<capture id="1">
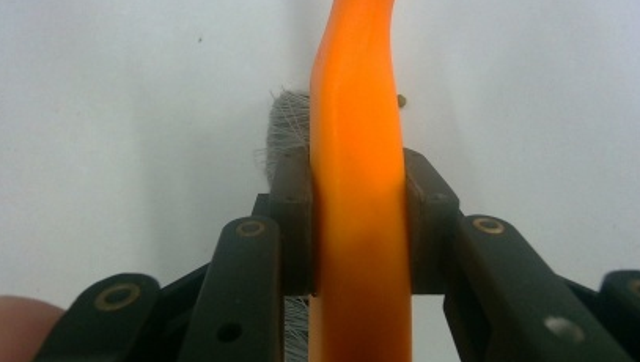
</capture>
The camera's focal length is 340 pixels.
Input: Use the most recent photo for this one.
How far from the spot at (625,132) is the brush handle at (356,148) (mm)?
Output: 142 millimeters.
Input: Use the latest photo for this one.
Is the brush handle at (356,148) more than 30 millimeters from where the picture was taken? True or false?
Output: True.
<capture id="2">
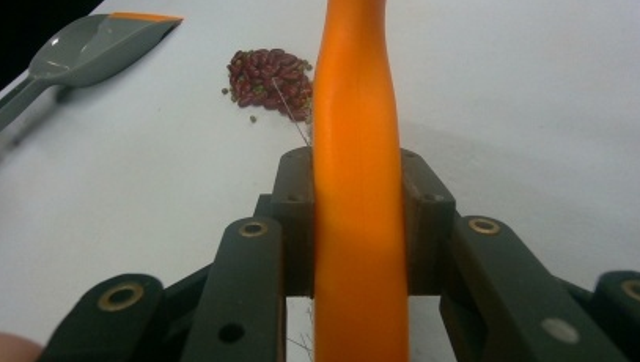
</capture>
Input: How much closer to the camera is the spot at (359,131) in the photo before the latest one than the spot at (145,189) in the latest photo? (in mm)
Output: 175 millimeters.
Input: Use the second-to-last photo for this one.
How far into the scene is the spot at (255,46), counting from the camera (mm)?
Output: 155 millimeters.
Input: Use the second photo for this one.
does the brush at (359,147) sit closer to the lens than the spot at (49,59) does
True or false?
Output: True.
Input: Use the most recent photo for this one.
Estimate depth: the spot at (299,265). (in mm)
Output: 80 millimeters.
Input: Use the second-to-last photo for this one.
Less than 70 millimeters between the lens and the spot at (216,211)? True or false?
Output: False.
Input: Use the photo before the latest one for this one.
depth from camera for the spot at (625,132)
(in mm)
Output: 149 millimeters.
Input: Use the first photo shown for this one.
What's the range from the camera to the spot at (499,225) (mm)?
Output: 73 millimeters.
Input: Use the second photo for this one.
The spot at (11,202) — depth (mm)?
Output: 326 millimeters.
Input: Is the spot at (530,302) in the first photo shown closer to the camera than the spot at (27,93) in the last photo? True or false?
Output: True.
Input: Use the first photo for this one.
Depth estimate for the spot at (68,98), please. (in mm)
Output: 152 millimeters.
